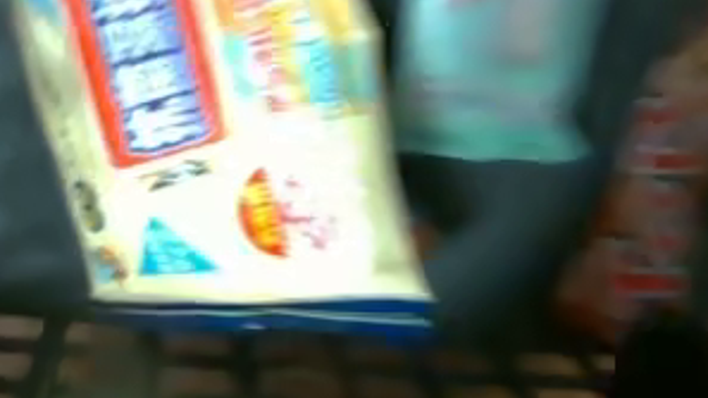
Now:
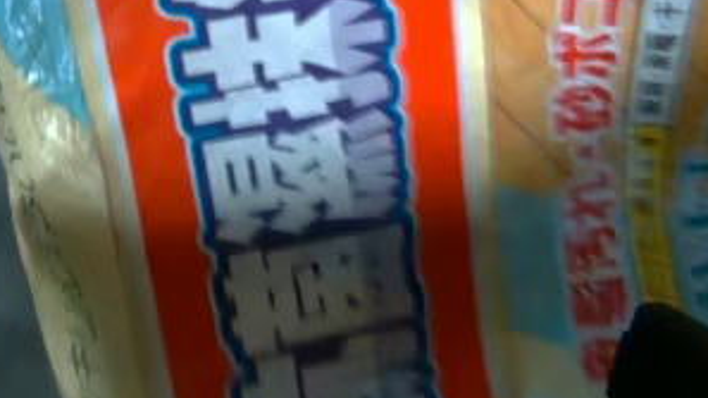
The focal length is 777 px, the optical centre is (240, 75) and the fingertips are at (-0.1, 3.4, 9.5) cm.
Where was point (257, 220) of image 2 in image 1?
[124, 53]
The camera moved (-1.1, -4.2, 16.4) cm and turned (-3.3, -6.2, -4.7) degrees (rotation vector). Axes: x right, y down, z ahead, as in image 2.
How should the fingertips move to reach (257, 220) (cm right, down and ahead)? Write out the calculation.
In image 1: (124, 53)
Lens distortion: small
With the camera's turn undone = (124, 53) rotated by (3.3, 6.2, 4.7) degrees = (213, 3)
Shift in y = 3 − 220 = -217 px
Pixels from centre = 3 − 75 = -72 px
Depth = (focal length × move down − pixels from centre × move ahead) / shift = (777 × (-4.2) − (-72) × 16.4) / (-217) = (-3263.4 − (-1180.8)) / (-217) = -2082.6 / (-217) = 9.6 cm
Right of the camera = (x − centre x) × depth / focal length = (257 − 240) × 9.6 / 777 = 0.2 cm
Down from the camera = (y − centre y) × depth / focal length = (220 − 75) × 9.6 / 777 = 1.8 cm
From the fingertips = (right, down, depth) − fingertips = (0.2, 1.8, 9.6) − (-0.1, 3.4, 9.5) = (0.3, -1.6, 0.1) cm
Between the fingers? maybe
